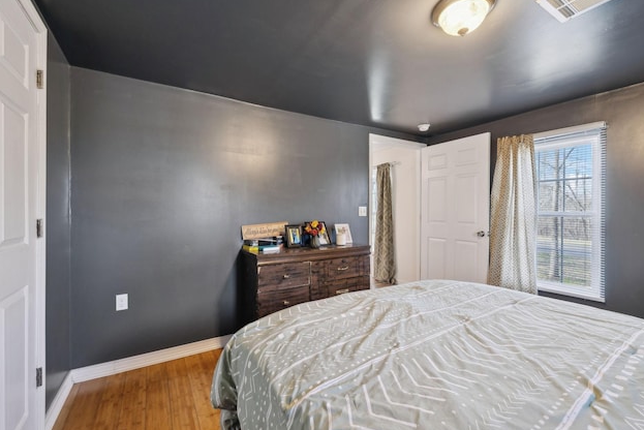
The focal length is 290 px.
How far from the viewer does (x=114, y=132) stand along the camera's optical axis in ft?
7.17

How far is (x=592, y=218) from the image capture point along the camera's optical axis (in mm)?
2572

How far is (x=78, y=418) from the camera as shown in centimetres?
171

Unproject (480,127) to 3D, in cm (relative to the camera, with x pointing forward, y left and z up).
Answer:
(335, -185, 102)

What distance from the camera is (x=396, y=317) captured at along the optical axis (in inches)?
50.9

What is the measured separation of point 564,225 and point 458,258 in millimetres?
1035

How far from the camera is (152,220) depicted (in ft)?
7.59

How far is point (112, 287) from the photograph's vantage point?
7.13 ft

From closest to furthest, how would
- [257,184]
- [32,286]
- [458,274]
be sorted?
[32,286], [257,184], [458,274]

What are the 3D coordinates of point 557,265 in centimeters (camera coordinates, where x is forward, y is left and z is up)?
(282, -233, -50)

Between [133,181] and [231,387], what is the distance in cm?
178

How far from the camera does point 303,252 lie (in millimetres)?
2538

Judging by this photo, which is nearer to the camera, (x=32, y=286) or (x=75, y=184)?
(x=32, y=286)

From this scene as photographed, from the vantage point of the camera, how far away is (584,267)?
262cm

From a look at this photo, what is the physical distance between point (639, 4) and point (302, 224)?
2.64 metres

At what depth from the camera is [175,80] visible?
2.26 m

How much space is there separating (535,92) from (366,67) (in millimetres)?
1578

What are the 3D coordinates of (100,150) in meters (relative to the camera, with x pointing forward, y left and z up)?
(2.14, 1.62, 0.47)

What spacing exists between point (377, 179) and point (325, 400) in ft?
14.1

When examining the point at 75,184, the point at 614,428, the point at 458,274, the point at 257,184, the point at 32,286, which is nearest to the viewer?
the point at 614,428

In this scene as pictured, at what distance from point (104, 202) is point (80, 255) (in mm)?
410

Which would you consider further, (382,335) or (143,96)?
(143,96)

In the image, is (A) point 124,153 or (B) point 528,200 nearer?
(A) point 124,153
